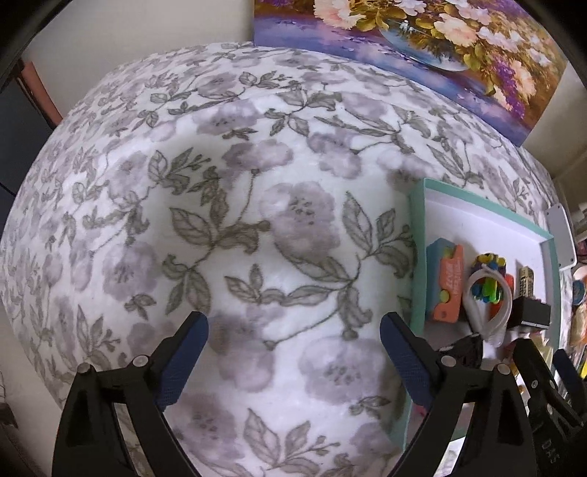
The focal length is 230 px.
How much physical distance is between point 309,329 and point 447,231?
161mm

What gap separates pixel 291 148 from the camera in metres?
0.206

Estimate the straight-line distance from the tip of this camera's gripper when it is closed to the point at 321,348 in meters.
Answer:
0.048

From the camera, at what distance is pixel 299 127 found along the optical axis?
21.4 cm

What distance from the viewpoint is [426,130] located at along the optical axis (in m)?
0.223

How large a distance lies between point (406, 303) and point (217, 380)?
0.161 metres

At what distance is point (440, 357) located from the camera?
6.6 centimetres

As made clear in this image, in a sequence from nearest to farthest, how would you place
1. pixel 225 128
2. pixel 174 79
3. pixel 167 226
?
pixel 167 226, pixel 225 128, pixel 174 79

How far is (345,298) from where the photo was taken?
165 mm

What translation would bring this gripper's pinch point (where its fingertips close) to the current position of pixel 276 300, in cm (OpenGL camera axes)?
(-1.2, -0.1, -3.4)

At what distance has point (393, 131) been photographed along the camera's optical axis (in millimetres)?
220

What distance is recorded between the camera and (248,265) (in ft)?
0.563

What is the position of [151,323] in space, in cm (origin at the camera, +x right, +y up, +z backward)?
(-11.7, -5.9, -15.4)

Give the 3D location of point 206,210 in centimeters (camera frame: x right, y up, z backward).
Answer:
(-7.5, 3.6, -18.5)

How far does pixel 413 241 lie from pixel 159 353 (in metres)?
0.199

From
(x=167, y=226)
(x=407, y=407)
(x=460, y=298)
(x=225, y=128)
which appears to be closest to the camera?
(x=407, y=407)

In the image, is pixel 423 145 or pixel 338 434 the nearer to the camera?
pixel 338 434

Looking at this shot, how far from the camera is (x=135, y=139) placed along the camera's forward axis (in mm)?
203

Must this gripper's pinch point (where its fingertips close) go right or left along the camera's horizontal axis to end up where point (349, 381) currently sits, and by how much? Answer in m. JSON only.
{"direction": "right", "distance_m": 0.043}

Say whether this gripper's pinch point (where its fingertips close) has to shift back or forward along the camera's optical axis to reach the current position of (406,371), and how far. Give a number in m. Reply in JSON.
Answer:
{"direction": "back", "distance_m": 0.054}

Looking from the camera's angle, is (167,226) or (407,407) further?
(167,226)

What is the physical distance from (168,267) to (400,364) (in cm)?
17.8

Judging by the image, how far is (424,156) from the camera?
0.692 ft

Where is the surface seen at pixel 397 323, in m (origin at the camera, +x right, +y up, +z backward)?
(0.049, -0.033, -0.094)

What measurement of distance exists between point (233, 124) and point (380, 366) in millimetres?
277

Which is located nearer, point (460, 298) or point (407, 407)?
point (407, 407)
